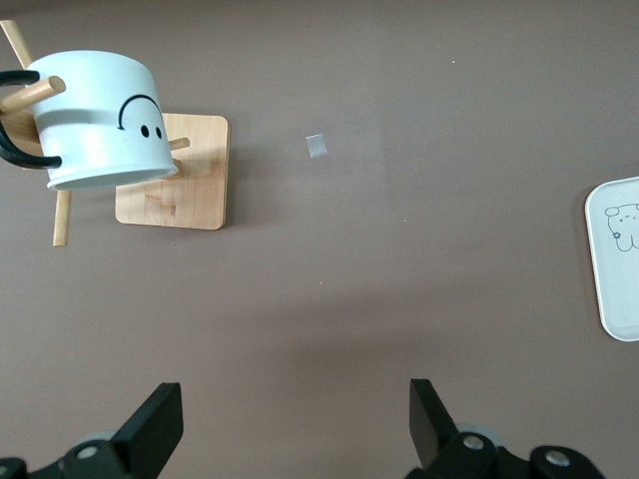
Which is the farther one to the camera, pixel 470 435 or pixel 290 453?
pixel 290 453

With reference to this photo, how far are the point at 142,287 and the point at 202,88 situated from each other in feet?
0.999

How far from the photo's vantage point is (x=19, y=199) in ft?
1.901

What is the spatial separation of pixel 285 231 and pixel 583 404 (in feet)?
1.594

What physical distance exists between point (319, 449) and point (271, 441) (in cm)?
7.3

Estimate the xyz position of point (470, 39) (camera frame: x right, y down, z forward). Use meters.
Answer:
(0.199, -0.274, 0.515)

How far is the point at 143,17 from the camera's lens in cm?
54.6

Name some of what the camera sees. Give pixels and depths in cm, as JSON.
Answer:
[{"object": "small pale scrap", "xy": [317, 147], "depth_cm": 54.1}, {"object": "cream tray", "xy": [619, 259], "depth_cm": 51.7}]

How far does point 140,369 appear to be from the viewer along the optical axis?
0.584 m

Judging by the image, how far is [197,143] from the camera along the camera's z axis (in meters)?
0.539

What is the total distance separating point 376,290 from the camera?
21.61 inches

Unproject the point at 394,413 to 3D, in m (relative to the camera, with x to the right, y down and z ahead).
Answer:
(0.105, 0.247, 0.559)

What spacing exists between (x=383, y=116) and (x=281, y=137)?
145 mm

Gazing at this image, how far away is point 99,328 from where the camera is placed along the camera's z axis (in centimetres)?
58.5

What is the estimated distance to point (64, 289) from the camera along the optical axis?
1.919ft

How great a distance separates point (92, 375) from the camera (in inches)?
23.27

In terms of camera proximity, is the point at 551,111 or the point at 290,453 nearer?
the point at 551,111

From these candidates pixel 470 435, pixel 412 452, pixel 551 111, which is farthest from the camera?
pixel 412 452
